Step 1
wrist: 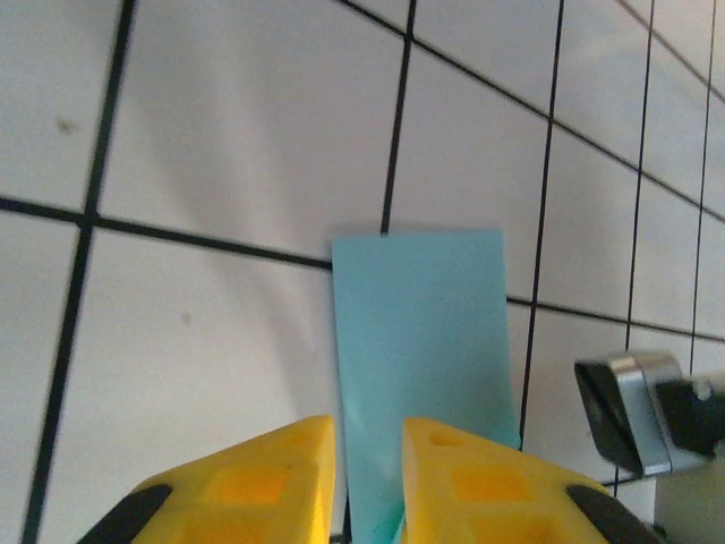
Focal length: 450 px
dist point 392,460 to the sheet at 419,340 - 4.9 centimeters.
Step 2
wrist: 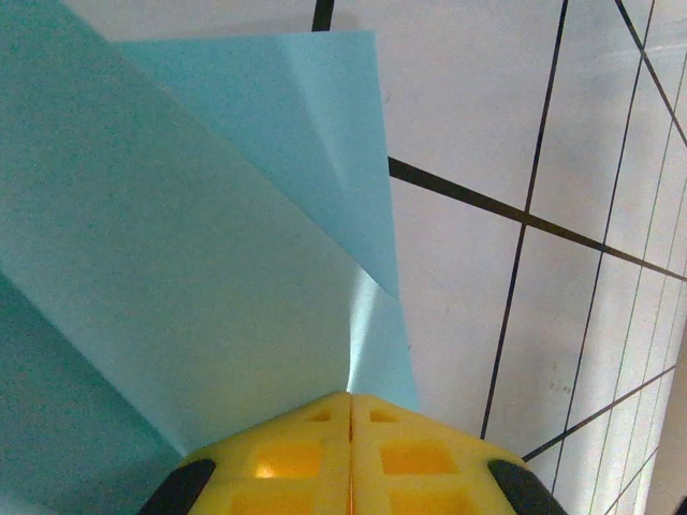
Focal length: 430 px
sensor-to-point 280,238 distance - 7.7 centimeters.
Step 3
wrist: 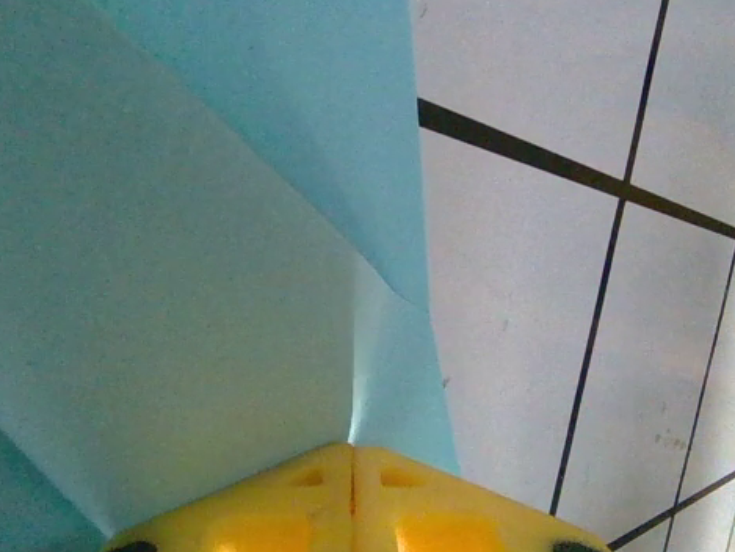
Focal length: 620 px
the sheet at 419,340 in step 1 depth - 18.8 centimeters.
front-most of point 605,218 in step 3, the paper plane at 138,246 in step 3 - The paper plane at 138,246 in step 3.
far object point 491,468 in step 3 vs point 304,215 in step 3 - Point 491,468 in step 3.
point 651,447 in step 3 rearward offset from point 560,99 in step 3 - 7.9 centimeters.
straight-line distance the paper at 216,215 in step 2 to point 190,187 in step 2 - 0.6 centimeters.
